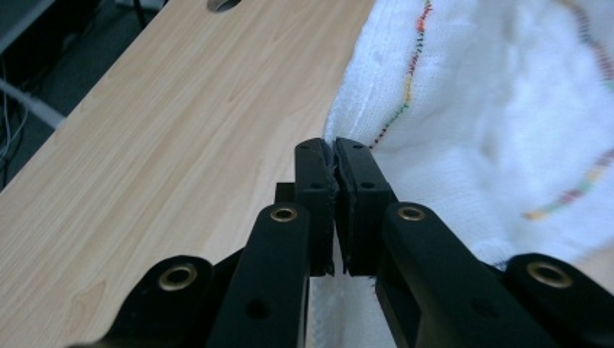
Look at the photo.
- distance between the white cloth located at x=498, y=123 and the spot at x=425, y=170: 0.060 meters
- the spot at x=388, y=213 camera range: 0.076 meters
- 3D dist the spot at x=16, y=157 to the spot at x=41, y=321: 1.632 meters
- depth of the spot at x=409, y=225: 0.071 meters
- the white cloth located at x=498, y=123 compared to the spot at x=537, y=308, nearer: the spot at x=537, y=308
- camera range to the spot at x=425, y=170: 0.195 meters
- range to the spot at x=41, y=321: 0.227 meters
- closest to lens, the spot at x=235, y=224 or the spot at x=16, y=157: the spot at x=235, y=224
